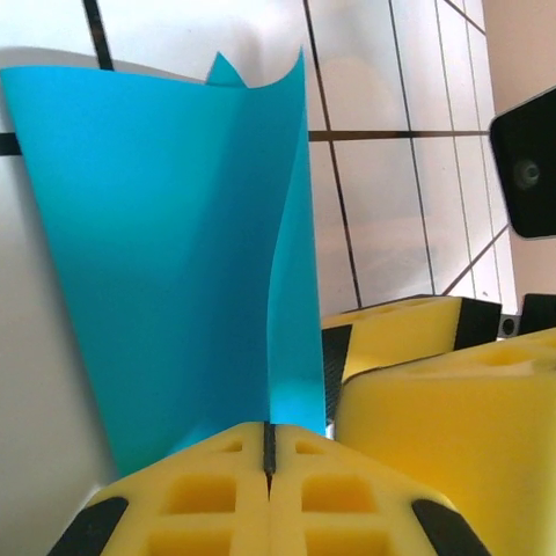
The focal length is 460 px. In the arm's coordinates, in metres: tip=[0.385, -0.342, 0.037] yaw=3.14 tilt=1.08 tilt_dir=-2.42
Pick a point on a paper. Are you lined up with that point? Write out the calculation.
Paper: pixel (170, 184)
Where the gripper would land if lowered vertically: (269, 447)
Error right in the picture ~ -0.011 m
Error up in the picture ~ 0.057 m
Picture right, in the arm's axes = (cos(yaw), sin(yaw)) = (cos(3.14), sin(3.14)) = (-1.000, 0.002)
Picture up, in the arm's axes = (-sin(yaw), cos(yaw)) = (-0.002, -1.000)
Move = error right * picture right + error up * picture up = -0.011 * (-1.000, 0.002) + 0.057 * (-0.002, -1.000) = (0.011, -0.057) m
Target = tip + move = (0.385, -0.342) + (0.011, -0.057) = (0.396, -0.399) m
Distance to move = sqrt(0.011**2 + (-0.057)**2) = 0.058 m
Lined up (within 0.02 m)? 0.058 >= 0.02, so no
